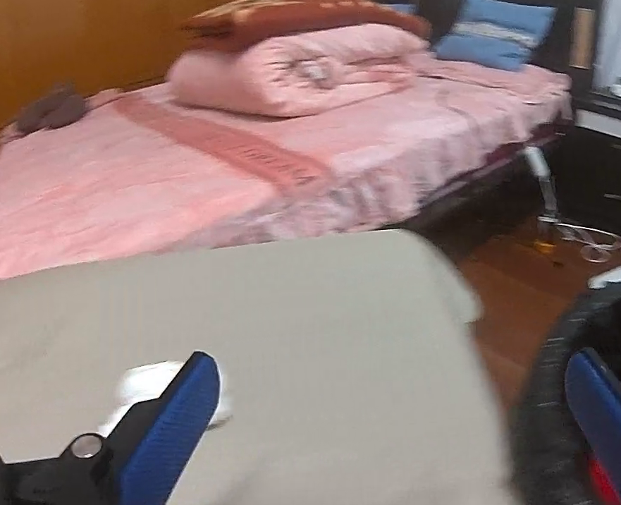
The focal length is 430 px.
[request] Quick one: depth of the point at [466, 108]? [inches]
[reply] about 45.5 in
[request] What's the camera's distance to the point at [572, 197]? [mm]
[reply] about 1347 mm
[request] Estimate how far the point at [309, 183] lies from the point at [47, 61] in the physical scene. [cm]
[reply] about 269.3 cm
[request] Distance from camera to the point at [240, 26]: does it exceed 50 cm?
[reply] yes
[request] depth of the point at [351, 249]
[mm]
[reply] about 472 mm
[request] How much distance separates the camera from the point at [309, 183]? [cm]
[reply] about 83.5 cm
